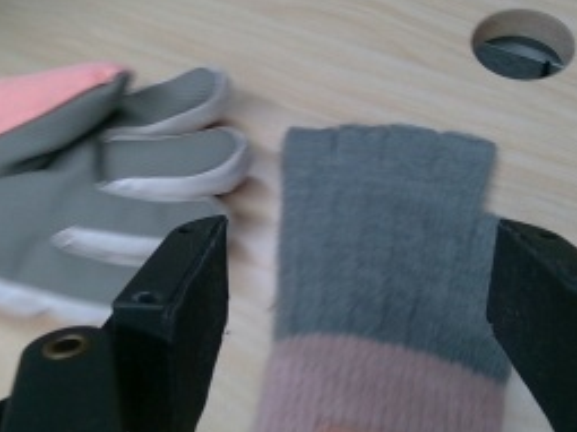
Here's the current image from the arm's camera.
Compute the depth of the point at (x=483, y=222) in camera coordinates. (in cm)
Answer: Somewhere near 20.0 centimetres.
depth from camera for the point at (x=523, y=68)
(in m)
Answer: Looks like 0.246 metres.
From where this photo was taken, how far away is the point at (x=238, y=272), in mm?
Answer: The depth is 210 millimetres.
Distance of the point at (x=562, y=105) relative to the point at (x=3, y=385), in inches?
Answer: Best guess: 10.7 inches.
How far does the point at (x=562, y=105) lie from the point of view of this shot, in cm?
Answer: It's 22.1 centimetres away.
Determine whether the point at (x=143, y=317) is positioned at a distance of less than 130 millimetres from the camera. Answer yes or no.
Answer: yes
